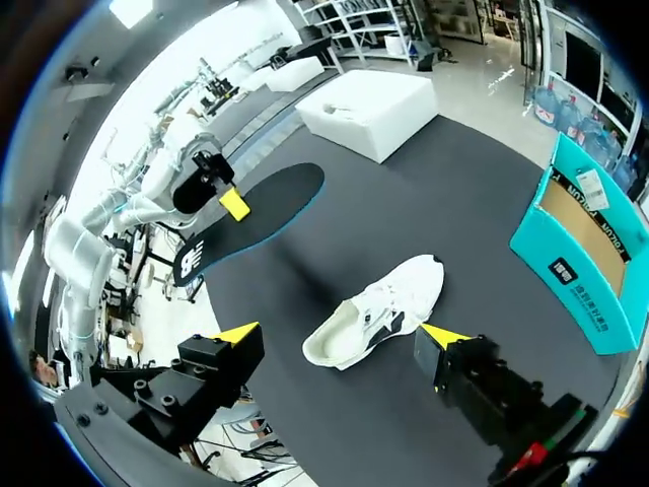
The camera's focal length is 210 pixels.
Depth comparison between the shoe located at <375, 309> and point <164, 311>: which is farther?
point <164, 311>
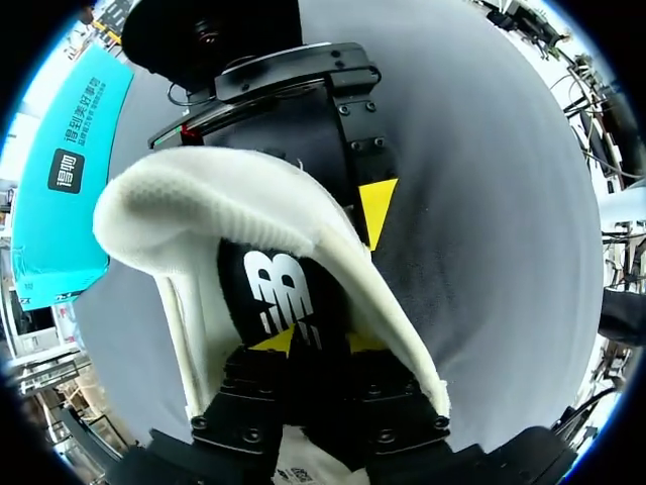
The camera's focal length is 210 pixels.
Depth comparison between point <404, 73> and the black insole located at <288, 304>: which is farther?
point <404, 73>
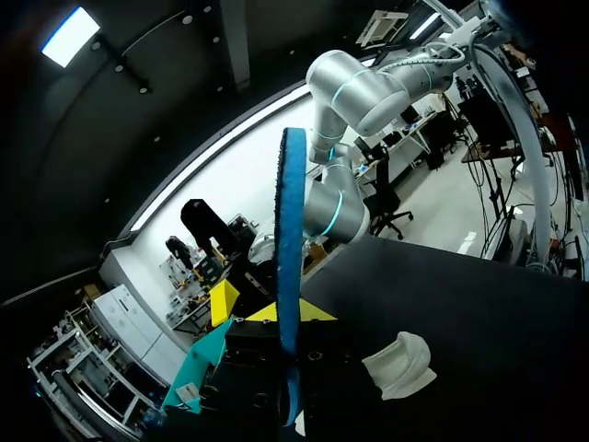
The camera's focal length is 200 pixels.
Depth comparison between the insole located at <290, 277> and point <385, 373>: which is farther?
point <385, 373>
